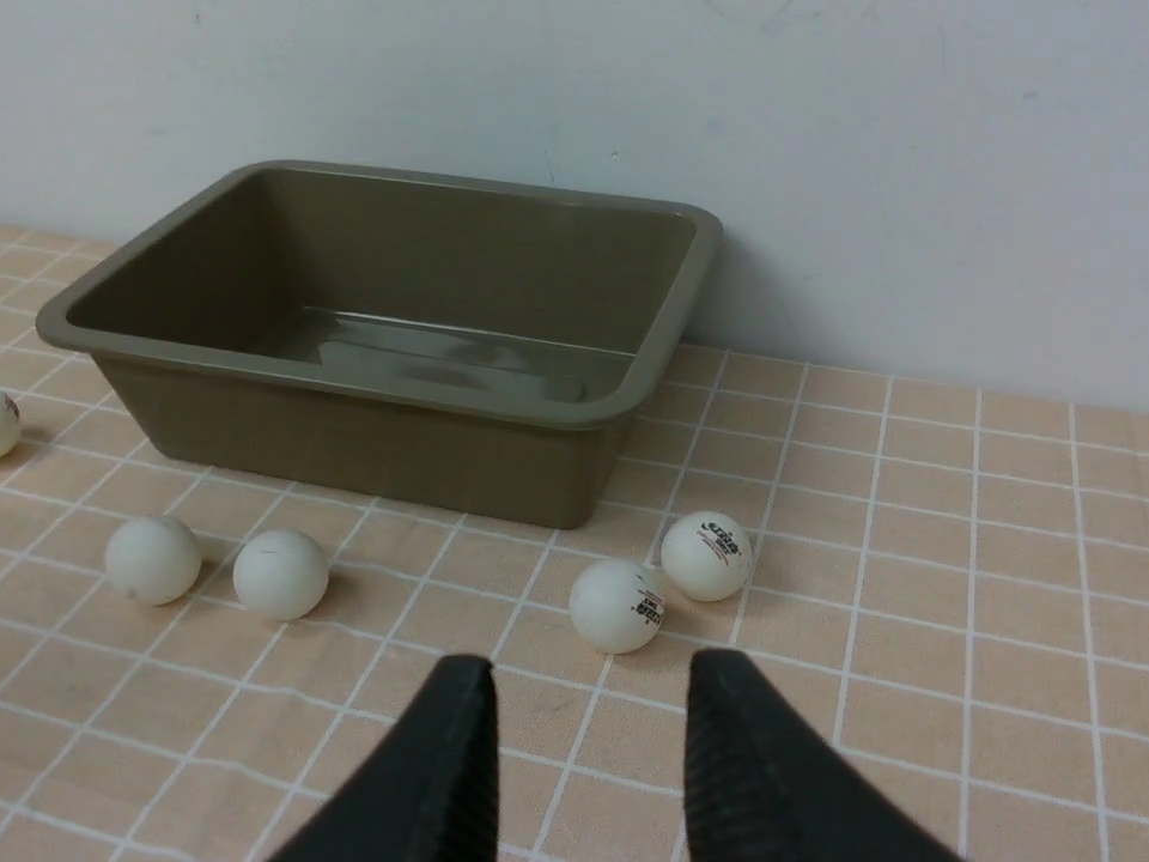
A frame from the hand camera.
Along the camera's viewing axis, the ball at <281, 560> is 470 millimeters out.
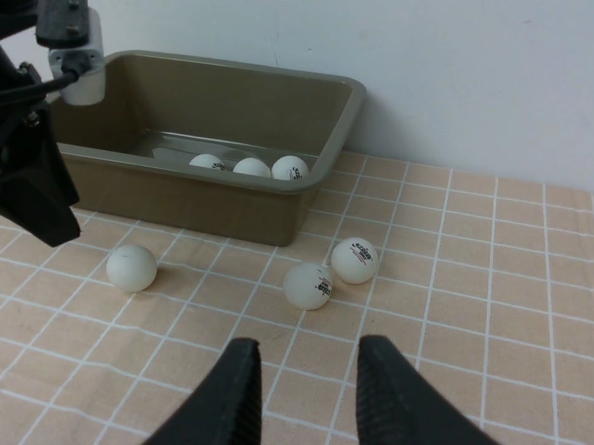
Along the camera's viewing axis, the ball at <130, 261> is 463 millimeters out.
